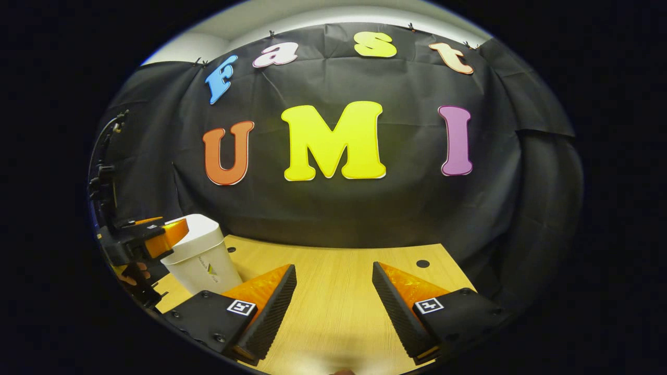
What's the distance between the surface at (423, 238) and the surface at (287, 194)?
They're about 600 mm apart.
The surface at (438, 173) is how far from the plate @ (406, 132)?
I'd need a view that shows the plate, and this one doesn't.
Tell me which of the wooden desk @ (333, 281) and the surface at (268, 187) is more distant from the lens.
I'd go with the surface at (268, 187).
